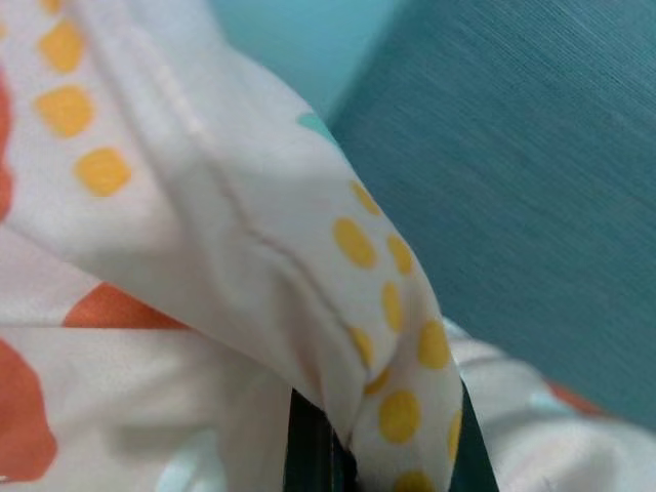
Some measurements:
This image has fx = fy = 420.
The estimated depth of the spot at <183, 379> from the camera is 10.3 cm.
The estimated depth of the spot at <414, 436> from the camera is 6.1 cm.
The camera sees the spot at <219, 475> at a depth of 10.4 cm.
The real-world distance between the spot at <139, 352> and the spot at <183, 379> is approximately 1.3 cm.
